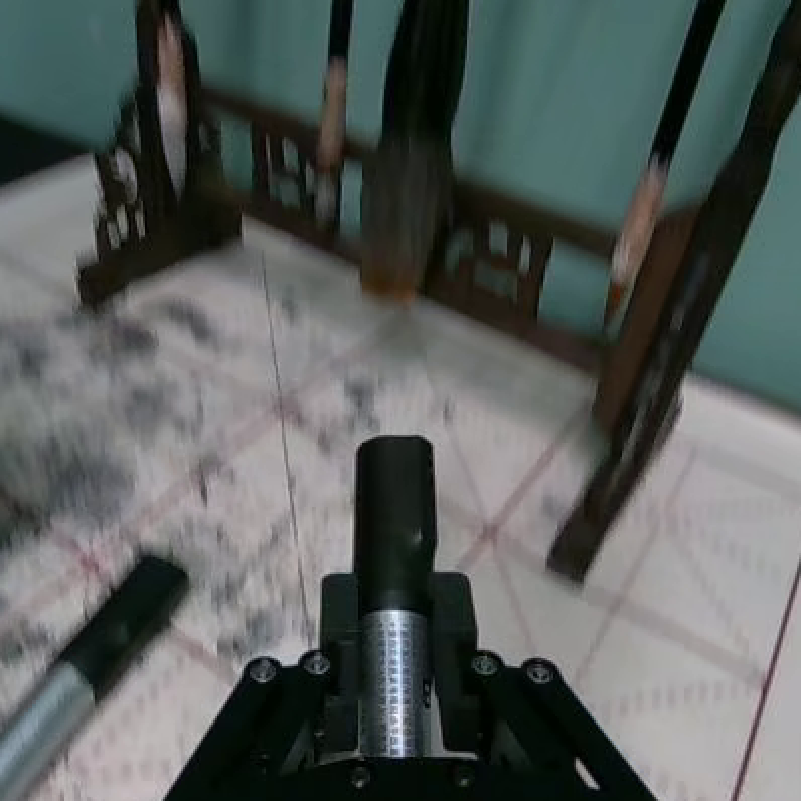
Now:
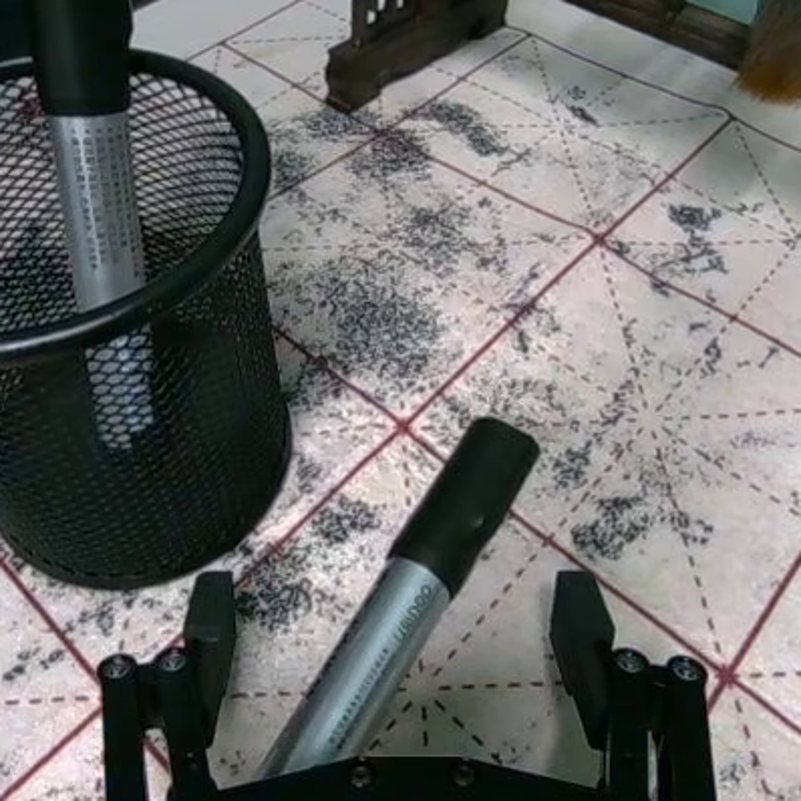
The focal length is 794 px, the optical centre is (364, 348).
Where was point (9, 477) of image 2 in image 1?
out of view
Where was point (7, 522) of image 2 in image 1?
out of view
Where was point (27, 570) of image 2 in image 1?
out of view
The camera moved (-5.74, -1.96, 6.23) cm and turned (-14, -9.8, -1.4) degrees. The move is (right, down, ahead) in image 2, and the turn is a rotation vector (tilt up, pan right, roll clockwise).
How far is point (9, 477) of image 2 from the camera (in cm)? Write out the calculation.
In image 1: out of view, so can't triangulate
Depth by eye ≈ 15.7 cm
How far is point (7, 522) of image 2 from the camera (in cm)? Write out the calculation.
In image 1: out of view, so can't triangulate
Depth by eye ≈ 17.9 cm
